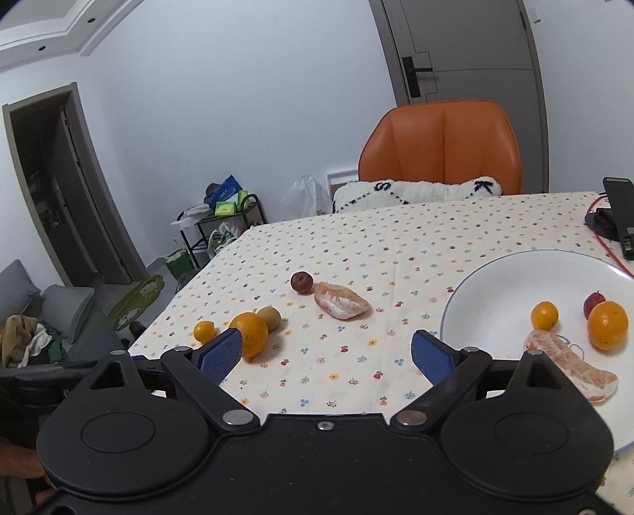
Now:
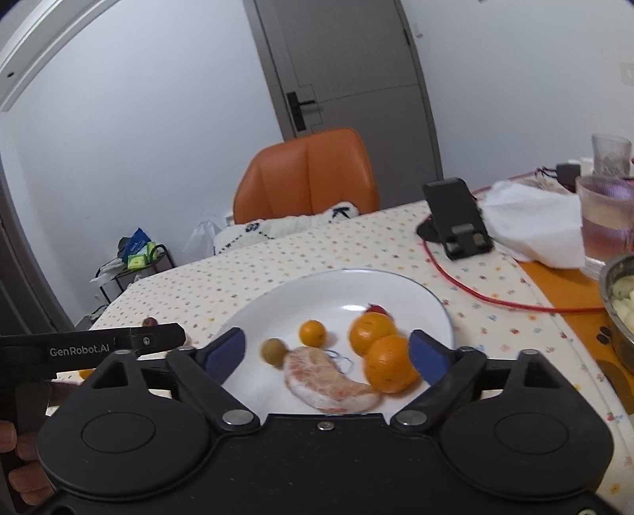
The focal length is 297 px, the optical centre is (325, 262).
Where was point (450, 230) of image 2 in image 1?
[626, 230]
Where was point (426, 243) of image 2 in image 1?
[599, 237]
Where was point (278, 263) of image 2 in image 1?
[453, 229]
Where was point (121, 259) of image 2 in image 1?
[207, 205]
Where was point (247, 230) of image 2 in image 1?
[376, 189]
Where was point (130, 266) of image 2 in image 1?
[217, 213]
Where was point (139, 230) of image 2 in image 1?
[231, 177]
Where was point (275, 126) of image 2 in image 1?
[390, 90]
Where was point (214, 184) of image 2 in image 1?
[319, 139]
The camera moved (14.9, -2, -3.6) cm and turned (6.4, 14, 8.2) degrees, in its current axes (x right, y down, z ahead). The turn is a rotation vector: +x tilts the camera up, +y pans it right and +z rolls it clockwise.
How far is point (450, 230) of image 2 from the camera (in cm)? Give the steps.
Match in image 1: (626, 230)
Lens distortion: too large to triangulate
Depth by eye ≈ 34.9 cm
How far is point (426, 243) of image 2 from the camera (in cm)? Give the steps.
Match in image 1: (599, 237)
Lens distortion: too large to triangulate
Depth by eye ≈ 39.2 cm
